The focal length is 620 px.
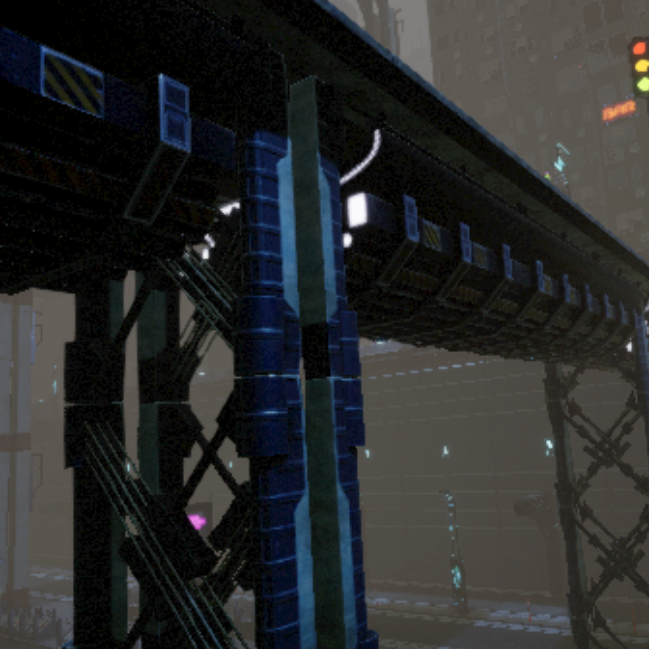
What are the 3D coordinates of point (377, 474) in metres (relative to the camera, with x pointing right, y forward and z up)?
(3.39, 37.33, -9.13)

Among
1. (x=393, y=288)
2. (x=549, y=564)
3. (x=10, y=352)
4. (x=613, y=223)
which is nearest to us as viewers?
(x=393, y=288)

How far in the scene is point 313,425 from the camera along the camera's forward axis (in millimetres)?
5765

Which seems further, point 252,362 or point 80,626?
point 80,626

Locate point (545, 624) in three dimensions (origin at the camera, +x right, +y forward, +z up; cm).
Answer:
(931, 2453, -1262)

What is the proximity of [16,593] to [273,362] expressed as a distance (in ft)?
134

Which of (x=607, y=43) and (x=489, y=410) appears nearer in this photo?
(x=489, y=410)

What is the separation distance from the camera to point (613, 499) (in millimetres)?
27600

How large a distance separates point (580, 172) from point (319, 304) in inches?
1632

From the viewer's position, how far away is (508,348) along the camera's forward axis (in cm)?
1302

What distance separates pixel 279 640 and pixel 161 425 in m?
3.21

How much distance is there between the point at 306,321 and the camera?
19.6ft

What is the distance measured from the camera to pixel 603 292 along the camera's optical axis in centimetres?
1356

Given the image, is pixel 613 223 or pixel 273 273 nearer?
pixel 273 273

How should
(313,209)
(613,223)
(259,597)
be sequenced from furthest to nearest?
(613,223), (313,209), (259,597)

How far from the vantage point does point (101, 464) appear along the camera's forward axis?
647 centimetres

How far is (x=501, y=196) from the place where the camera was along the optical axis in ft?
31.6

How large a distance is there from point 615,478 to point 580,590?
13.2m

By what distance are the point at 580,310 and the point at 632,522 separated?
19969 millimetres

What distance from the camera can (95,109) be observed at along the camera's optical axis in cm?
443

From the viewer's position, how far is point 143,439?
743 cm

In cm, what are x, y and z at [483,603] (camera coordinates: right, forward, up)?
(775, 2870, -1349)

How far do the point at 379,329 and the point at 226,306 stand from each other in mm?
4727
